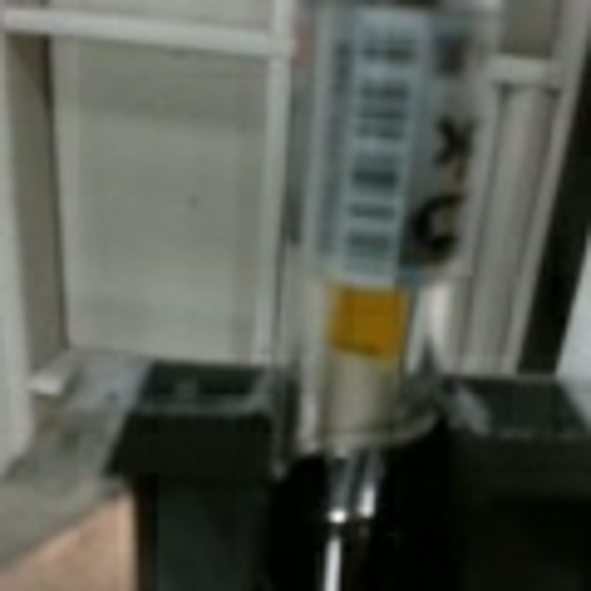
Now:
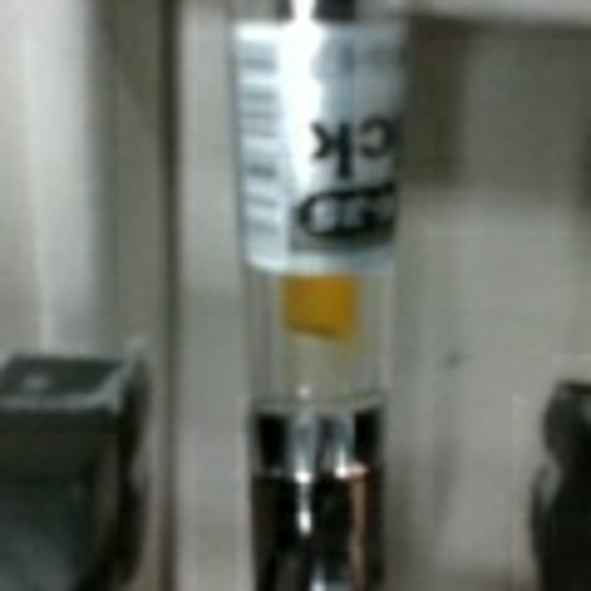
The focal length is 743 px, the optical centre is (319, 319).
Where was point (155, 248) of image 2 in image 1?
[44, 149]
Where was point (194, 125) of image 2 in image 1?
[61, 90]
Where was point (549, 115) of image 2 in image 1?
[218, 88]
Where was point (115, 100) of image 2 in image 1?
[19, 77]
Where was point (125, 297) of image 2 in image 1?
[28, 168]
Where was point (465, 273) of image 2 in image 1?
[192, 161]
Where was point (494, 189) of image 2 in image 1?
[200, 121]
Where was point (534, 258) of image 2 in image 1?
[221, 154]
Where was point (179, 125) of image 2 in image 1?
[53, 90]
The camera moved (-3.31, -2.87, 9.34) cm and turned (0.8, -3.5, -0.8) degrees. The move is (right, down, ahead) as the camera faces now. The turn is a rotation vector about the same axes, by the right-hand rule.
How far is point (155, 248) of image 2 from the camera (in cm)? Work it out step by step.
Same point in image 1: (44, 149)
Lens distortion: small
With the camera's turn undone = (44, 149) rotated by (-0.8, 3.5, 0.8) degrees = (98, 160)
Shift in y = 160 - 248 = -88 px
Pixels from centre = 160 - 319 = -159 px
Depth = (focal length × move down - pixels from centre × move ahead) / shift = (743 × (-2.87) - (-159) × 9.34) / (-88) = (-2132.41 - (-1485.06)) / (-88) = -647.35 / (-88) = 7.4 cm
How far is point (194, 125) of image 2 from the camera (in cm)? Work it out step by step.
Same point in image 1: (61, 90)
Lens distortion: small
With the camera's turn undone = (61, 90) rotated by (-0.8, 3.5, 0.8) degrees = (115, 102)
Shift in x = 115 - 194 = -79 px
Pixels from centre = 115 - 319 = -204 px
Depth = (focal length × move right - pixels from centre × move ahead) / shift = (743 × (-3.31) - (-204) × 9.34) / (-79) = (-2459.33 - (-1905.36)) / (-79) = -553.97 / (-79) = 7.0 cm
